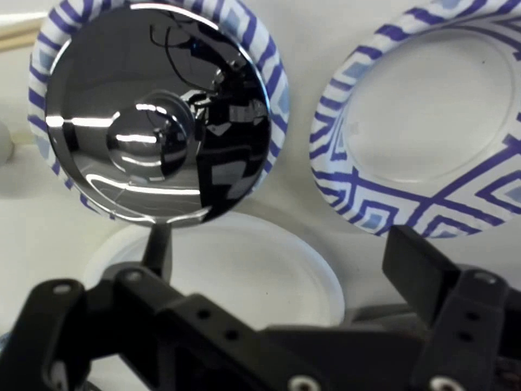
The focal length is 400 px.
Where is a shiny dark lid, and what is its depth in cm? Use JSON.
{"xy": [157, 106], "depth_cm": 22.5}
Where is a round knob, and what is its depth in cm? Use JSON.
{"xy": [152, 128], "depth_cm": 22.3}
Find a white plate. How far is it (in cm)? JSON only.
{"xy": [244, 262], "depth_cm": 33.3}
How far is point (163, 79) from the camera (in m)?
0.22
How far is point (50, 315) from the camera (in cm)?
9.6
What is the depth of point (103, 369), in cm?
44.4
